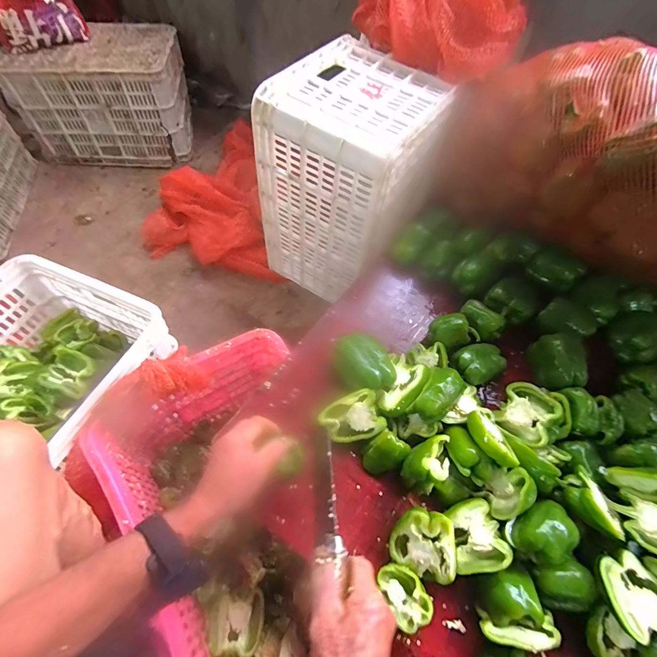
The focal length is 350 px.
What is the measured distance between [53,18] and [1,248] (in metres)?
0.716

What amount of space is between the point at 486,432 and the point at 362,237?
45.2 cm

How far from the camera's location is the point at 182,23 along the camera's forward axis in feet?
4.846

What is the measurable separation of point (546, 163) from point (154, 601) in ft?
2.516

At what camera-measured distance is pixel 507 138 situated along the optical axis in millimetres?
583

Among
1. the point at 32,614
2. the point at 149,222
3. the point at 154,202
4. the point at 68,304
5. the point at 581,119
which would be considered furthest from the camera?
the point at 154,202

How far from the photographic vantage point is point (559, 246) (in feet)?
2.004

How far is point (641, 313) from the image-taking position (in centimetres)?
63.4

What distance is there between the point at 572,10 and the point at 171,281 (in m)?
1.194

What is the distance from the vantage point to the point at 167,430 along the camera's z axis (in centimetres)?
71.7

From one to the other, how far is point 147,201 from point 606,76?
4.114ft

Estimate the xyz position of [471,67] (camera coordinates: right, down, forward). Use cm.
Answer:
(27.3, -49.8, 67.3)

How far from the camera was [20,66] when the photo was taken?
1052 mm

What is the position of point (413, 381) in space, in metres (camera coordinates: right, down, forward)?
(0.132, 0.082, 0.549)

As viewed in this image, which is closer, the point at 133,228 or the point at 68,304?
the point at 68,304

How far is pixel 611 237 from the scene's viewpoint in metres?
0.524

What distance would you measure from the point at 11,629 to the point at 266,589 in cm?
38.2

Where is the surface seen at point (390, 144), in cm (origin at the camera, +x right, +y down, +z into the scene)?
(10.5, -31.1, 59.6)

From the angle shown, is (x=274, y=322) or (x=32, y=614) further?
(x=274, y=322)

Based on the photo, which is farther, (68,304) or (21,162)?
(21,162)

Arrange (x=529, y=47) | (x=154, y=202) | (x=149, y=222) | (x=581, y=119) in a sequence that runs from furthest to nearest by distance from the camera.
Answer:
(x=154, y=202) > (x=149, y=222) > (x=529, y=47) > (x=581, y=119)

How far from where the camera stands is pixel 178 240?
1092mm

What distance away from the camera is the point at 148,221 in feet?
3.613
